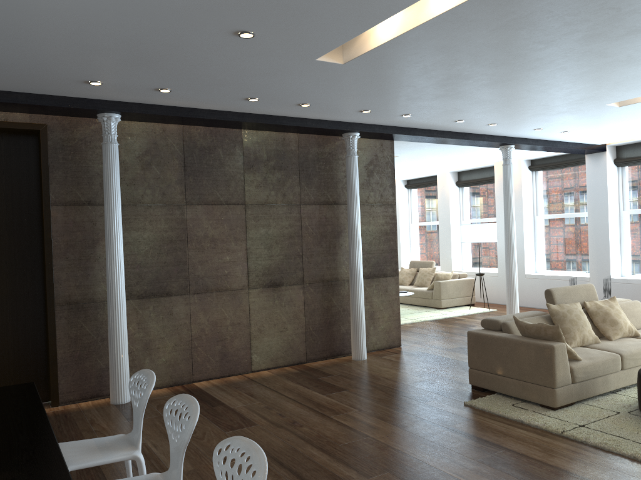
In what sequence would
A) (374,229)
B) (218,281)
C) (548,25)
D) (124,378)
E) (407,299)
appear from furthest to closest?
(407,299) > (374,229) > (218,281) > (124,378) > (548,25)

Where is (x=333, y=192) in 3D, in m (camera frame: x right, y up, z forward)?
(0.17, 0.62, 7.24)

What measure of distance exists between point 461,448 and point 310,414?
57.2 inches

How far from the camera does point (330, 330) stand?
7189 millimetres

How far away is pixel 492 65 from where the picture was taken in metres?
4.73

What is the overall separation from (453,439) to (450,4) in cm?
312

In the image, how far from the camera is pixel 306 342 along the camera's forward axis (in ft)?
23.0

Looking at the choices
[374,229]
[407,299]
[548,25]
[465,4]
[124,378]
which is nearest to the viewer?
[465,4]

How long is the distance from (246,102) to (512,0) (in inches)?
119

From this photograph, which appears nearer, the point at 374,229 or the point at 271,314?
the point at 271,314

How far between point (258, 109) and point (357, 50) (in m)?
1.92

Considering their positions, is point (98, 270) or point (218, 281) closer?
point (98, 270)

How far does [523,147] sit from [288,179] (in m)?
4.18

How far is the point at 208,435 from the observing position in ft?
14.9

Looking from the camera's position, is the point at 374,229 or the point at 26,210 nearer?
the point at 26,210

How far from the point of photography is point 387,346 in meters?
7.67

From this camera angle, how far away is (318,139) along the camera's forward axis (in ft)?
23.4

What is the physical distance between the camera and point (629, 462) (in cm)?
372

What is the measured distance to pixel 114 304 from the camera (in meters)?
5.52

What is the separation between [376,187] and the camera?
7.61 m

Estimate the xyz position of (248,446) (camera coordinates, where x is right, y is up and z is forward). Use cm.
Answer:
(-27, -77, 205)

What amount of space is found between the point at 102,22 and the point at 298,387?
3948mm

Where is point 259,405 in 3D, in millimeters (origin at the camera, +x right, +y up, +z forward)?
(-581, -1583, 5289)
